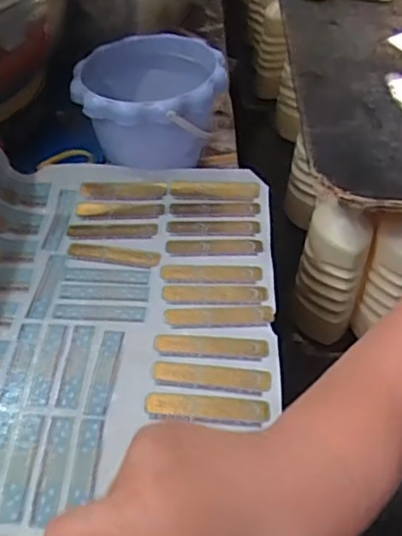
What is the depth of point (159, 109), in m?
0.588
